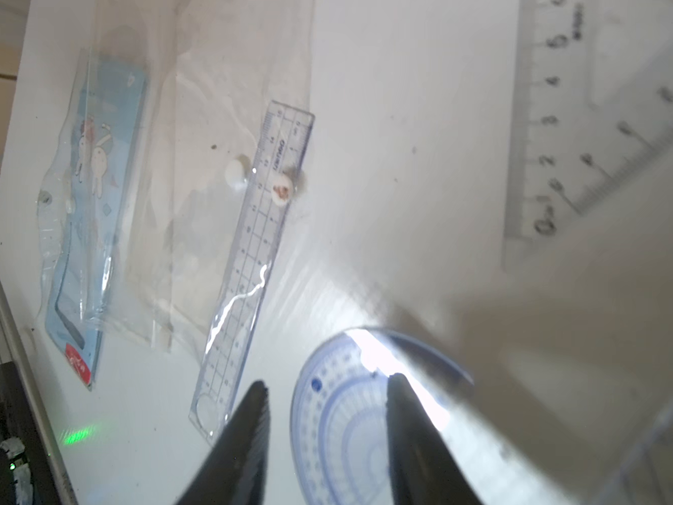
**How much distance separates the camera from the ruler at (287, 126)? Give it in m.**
0.145 meters, roughly.

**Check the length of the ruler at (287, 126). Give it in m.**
That's around 0.159 meters.

